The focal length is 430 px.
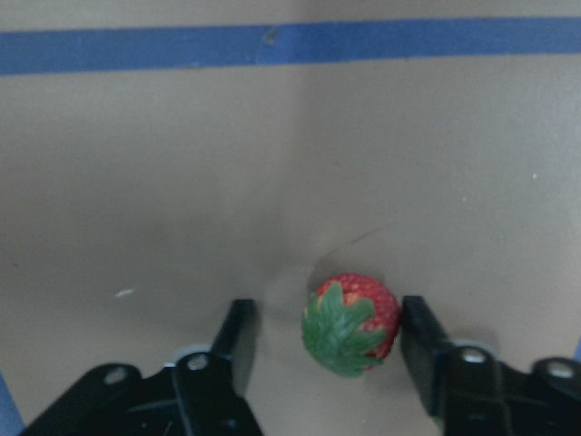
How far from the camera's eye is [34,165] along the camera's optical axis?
0.114 metres

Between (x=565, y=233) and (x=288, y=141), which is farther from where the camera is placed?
(x=565, y=233)

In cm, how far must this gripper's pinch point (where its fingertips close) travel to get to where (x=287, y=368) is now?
2.6

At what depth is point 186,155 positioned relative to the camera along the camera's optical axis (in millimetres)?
120

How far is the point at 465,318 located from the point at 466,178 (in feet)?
0.202

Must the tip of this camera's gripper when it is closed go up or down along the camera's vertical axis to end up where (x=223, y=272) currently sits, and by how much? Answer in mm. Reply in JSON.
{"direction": "up", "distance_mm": 21}

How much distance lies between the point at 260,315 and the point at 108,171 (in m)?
0.070

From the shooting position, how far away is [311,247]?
14.1cm

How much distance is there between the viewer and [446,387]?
0.095 metres

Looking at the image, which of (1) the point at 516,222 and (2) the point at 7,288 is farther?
(1) the point at 516,222

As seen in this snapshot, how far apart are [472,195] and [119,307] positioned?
12.2cm

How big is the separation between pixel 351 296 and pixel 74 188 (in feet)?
0.281

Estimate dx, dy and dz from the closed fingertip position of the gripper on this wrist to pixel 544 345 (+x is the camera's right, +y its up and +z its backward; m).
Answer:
(0.096, -0.018, -0.025)

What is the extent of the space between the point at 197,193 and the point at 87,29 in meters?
0.049

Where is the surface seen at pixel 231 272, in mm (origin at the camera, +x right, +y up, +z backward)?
(-22, -18, -139)

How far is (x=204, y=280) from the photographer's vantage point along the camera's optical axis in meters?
0.139

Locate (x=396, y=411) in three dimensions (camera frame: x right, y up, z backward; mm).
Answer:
(44, -86, -188)

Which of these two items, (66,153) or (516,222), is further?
(516,222)

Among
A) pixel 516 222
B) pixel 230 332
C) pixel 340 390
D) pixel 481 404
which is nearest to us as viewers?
pixel 481 404

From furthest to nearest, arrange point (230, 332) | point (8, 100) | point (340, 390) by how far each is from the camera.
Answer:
point (340, 390) > point (230, 332) > point (8, 100)

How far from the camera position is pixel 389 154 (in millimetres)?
130

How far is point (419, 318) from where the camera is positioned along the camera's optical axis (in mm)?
135

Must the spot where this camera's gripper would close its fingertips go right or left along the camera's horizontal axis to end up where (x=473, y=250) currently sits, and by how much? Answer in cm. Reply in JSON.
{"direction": "right", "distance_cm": 5.2}

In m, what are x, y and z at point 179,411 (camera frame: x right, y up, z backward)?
(-0.027, -0.044, -0.097)

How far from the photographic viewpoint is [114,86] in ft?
0.356

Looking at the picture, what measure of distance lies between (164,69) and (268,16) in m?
0.030

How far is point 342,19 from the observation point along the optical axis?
110 mm
